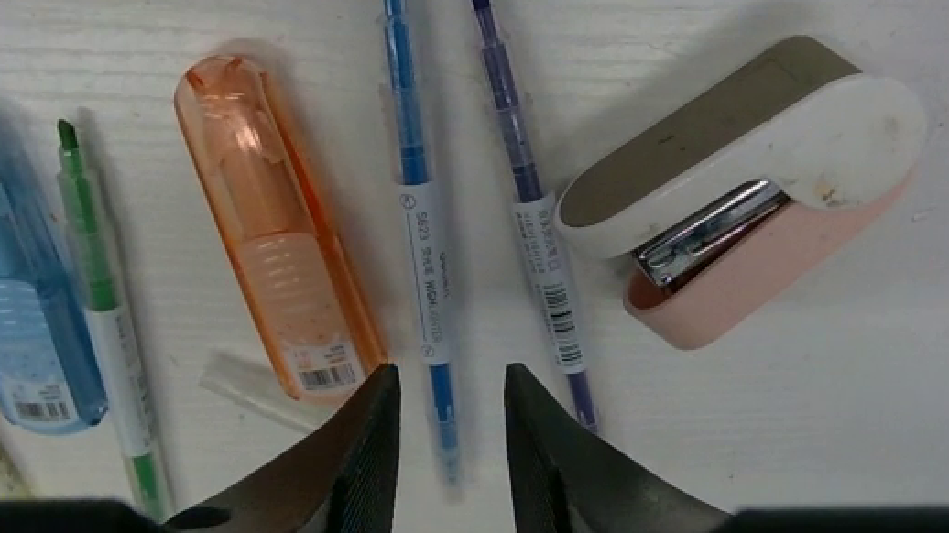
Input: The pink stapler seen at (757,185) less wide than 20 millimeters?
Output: no
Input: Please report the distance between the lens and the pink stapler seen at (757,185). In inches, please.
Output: 5.3 inches
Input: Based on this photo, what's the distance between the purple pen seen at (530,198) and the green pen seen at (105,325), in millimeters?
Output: 106 millimeters
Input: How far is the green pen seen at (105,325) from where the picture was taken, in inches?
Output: 6.8 inches
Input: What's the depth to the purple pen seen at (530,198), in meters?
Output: 0.154 meters
